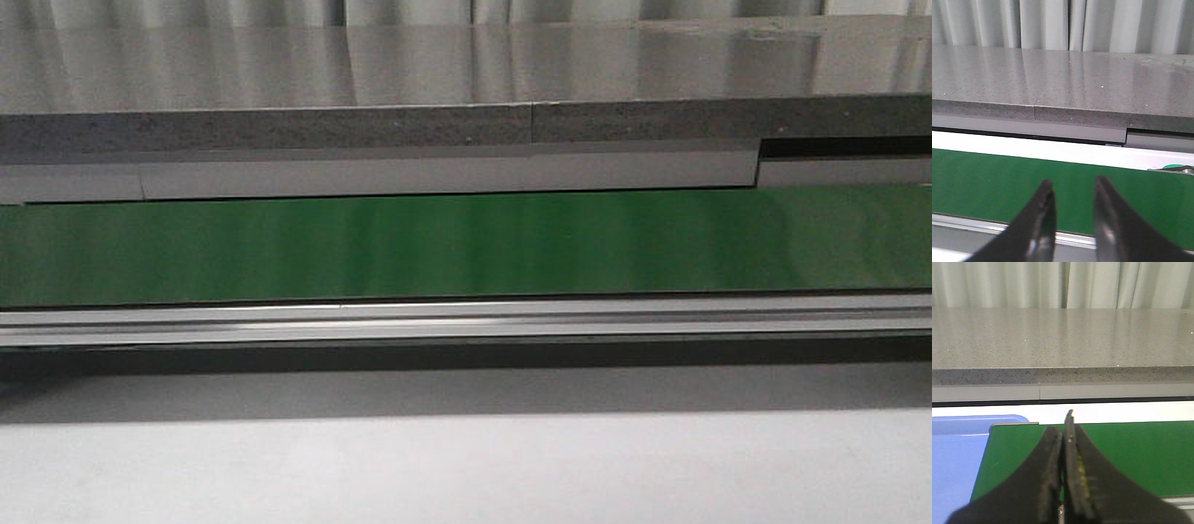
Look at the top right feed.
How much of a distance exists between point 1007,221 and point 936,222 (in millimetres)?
105

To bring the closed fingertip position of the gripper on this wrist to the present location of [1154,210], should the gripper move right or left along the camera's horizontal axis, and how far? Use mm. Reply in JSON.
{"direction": "right", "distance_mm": 121}

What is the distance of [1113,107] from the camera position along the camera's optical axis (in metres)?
0.614

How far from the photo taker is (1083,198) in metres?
0.398

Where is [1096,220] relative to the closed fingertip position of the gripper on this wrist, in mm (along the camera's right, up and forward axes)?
(7, -5, -13)

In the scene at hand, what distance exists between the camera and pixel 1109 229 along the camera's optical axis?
0.258ft

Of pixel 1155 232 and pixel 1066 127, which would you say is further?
pixel 1066 127

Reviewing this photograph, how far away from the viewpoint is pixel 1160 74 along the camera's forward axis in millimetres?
829

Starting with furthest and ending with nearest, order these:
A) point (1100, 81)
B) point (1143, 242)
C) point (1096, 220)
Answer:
point (1100, 81), point (1096, 220), point (1143, 242)

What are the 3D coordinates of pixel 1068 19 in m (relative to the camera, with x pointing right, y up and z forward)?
(0.025, 0.479, 1.147)

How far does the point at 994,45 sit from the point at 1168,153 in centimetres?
99.3

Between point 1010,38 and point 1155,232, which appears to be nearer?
point 1155,232

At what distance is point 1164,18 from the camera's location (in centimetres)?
102.4

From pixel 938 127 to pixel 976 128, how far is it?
11.4cm

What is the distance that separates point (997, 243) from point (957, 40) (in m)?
1.393

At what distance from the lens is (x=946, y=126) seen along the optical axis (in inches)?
29.09

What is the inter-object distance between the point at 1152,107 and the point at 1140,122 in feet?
0.168

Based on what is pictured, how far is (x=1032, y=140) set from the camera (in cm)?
67.8

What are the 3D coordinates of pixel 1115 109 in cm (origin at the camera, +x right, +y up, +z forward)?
(12.0, 4.8, 60.2)

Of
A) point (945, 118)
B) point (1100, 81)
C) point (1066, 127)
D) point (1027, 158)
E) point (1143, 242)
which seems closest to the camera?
point (1143, 242)

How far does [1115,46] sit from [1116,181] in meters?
0.846

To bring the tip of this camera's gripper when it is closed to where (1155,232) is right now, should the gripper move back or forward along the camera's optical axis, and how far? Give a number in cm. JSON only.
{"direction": "back", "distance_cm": 4.4}

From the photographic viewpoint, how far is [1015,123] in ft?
2.247

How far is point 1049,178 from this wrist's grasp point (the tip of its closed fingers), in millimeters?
329

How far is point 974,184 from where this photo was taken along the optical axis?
438 millimetres

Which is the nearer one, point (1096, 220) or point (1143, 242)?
point (1143, 242)

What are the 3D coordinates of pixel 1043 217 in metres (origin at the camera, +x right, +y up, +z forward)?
(-0.006, -0.026, 0.083)
